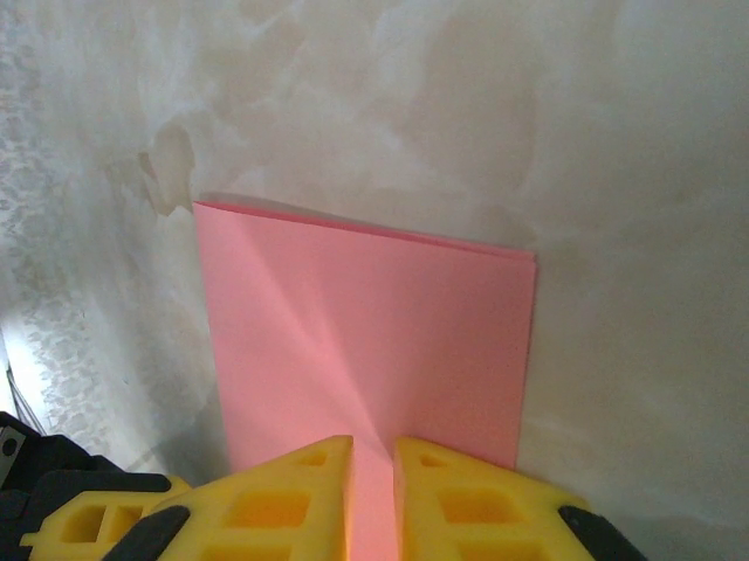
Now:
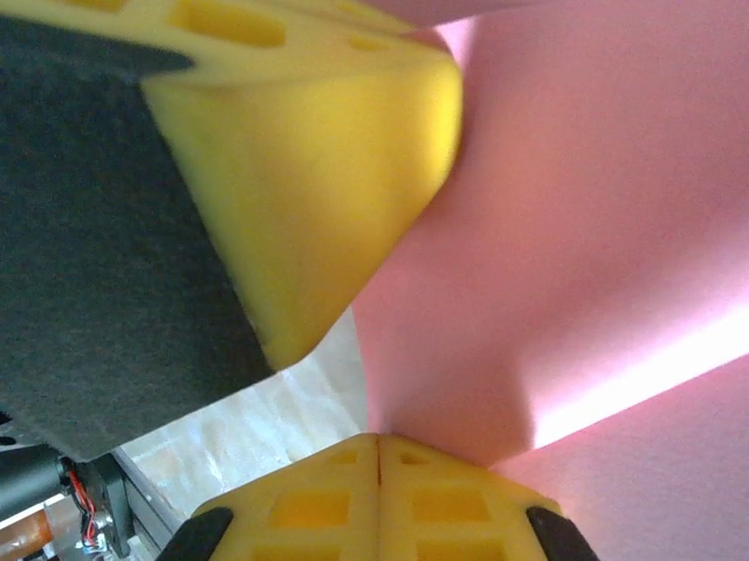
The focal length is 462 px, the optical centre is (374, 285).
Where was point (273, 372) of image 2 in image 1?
out of view
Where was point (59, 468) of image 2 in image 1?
out of view
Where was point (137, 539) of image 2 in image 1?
out of view
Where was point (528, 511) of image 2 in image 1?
on the gripper
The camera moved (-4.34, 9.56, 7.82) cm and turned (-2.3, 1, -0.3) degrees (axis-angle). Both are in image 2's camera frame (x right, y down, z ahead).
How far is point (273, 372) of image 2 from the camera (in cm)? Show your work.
In image 1: out of view, so can't triangulate
Depth ≈ 5.6 cm
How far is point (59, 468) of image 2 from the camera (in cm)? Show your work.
In image 1: out of view, so can't triangulate
Depth ≈ 30.9 cm
